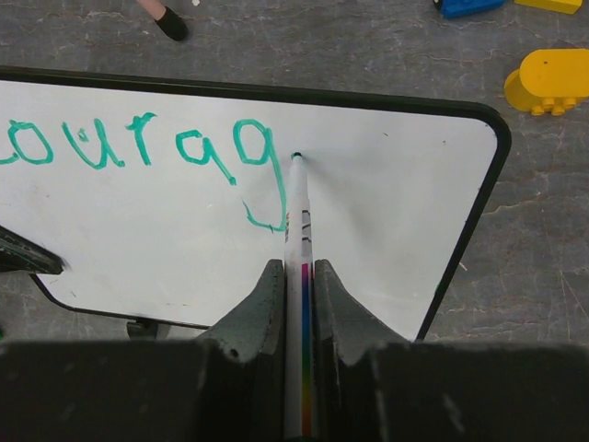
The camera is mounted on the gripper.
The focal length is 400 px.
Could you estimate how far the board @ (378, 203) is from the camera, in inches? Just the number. 8.1
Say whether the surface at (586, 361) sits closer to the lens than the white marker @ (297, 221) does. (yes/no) yes
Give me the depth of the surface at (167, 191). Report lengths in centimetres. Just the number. 21.9
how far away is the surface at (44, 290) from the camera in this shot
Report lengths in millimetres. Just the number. 313
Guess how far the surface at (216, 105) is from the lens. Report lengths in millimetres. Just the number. 175
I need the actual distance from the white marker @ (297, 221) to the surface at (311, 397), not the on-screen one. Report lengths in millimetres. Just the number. 75
